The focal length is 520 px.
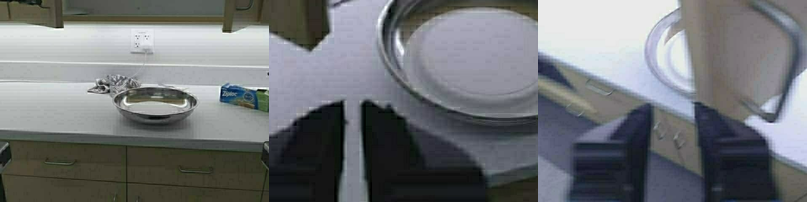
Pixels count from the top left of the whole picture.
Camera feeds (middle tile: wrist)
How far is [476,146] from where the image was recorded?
2.081 feet

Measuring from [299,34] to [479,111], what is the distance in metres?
0.453

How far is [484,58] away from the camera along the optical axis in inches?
28.60

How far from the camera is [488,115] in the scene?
59.9 centimetres

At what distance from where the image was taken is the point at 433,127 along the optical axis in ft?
2.129

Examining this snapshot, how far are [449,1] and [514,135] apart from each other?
0.234 meters

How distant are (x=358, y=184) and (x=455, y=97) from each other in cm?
17.6

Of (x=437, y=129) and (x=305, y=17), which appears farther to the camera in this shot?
(x=437, y=129)

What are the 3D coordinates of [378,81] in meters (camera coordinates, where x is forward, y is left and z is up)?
(0.702, 0.033, 0.026)

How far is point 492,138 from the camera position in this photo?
64.2 cm

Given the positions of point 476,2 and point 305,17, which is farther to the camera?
point 476,2

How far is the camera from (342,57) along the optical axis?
0.731 meters

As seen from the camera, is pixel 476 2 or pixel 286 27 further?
pixel 476 2

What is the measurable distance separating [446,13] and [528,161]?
0.264m

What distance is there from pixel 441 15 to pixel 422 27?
0.036 metres

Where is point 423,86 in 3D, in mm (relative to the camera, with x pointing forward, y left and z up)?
(695, -26, 20)

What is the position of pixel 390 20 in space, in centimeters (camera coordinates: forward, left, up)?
(71.4, 1.8, 11.0)

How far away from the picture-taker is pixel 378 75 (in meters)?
0.708

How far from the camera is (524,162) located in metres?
0.625

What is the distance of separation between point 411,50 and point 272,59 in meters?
0.196

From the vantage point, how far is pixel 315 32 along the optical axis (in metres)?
0.238
